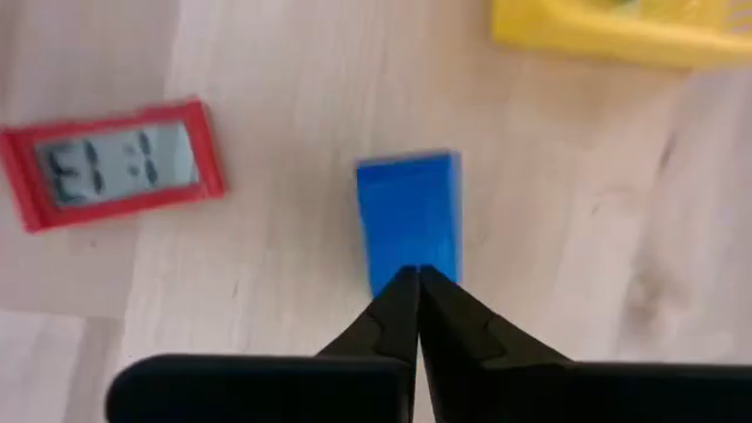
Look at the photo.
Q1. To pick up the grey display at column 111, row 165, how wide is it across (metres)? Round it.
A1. Around 0.02 m across.

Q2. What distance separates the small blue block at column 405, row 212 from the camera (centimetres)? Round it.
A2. About 14 cm.

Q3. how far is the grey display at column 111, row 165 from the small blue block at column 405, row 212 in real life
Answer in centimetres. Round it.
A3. Close to 10 cm.

